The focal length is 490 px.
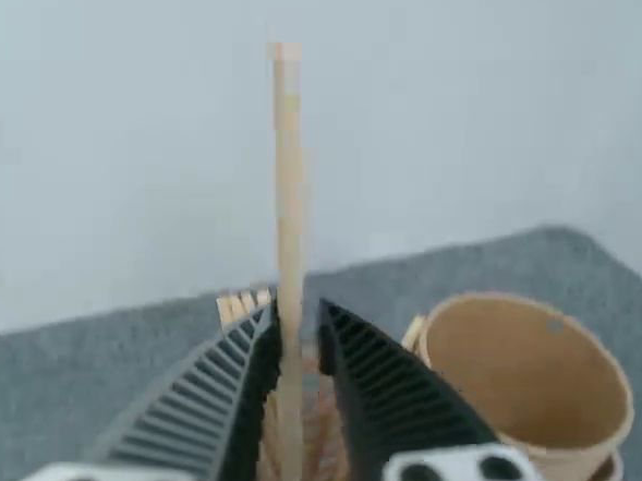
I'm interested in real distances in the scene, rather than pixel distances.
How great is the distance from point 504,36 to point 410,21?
109 mm

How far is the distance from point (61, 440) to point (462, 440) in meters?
0.332

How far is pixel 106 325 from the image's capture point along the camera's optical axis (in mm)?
420

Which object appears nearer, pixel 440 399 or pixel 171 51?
pixel 440 399

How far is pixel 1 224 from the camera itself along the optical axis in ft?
1.077

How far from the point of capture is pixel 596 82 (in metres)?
0.544

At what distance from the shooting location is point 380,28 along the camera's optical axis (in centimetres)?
38.4

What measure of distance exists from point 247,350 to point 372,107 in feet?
1.136

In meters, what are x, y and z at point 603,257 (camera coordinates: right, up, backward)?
(0.378, -0.023, -0.665)

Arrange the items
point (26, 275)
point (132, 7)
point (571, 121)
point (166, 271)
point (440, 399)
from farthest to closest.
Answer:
point (571, 121) > point (166, 271) > point (26, 275) > point (132, 7) > point (440, 399)

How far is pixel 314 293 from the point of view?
1.648 feet

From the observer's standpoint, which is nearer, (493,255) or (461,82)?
(461,82)

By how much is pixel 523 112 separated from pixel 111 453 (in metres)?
0.528

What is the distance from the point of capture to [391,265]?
566mm

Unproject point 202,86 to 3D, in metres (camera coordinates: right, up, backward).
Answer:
(-0.082, 0.106, -0.340)

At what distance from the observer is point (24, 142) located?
30.7 centimetres

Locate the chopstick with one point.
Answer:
[287,169]

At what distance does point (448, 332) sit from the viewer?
0.218 metres
